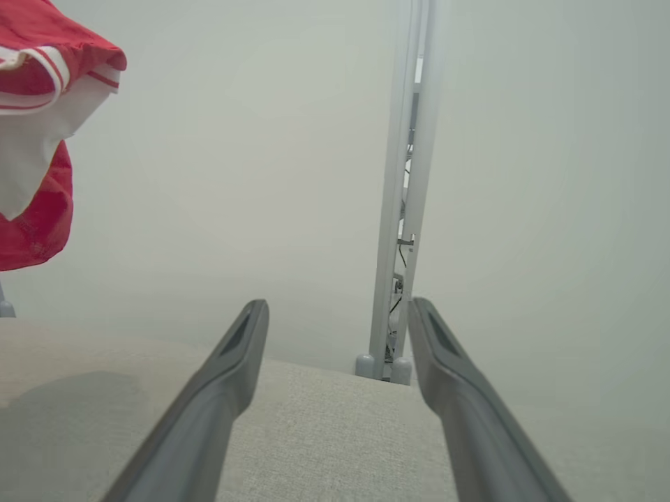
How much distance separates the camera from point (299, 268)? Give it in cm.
68.3

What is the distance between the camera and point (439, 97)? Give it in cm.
57.4

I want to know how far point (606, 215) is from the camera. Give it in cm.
55.2

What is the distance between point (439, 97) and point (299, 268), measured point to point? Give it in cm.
38.3

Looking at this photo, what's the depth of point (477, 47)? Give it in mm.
545

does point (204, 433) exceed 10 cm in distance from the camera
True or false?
false

